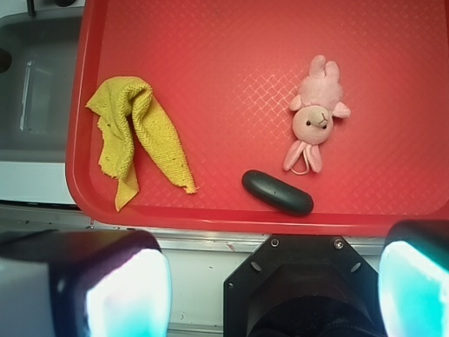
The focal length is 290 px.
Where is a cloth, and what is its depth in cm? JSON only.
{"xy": [161, 139], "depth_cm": 28.2}
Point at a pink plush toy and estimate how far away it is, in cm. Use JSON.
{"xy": [315, 110], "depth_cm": 27.5}
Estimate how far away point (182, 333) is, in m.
0.28
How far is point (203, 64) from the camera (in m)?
0.31
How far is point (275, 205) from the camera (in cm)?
27.4
